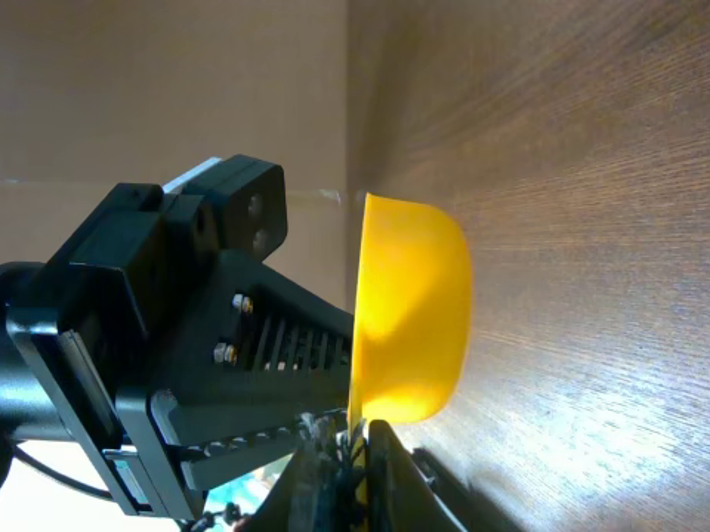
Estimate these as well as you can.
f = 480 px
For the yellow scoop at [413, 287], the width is one inch.
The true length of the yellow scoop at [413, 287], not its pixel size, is two inches.
